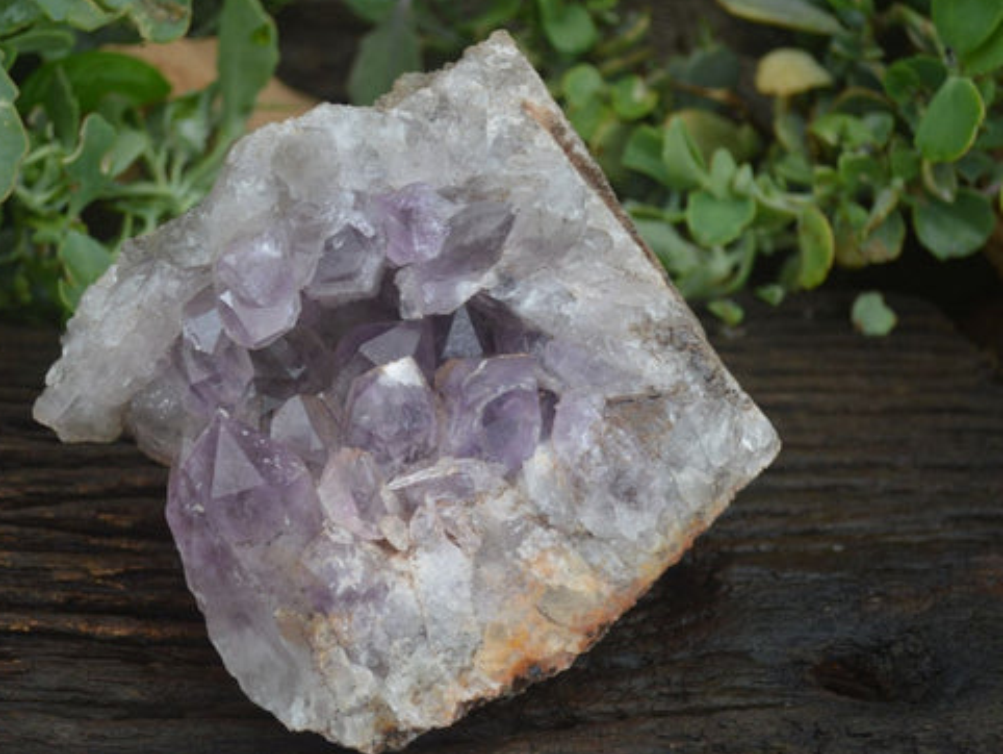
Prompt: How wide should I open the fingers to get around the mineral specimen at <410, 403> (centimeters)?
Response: 13.4

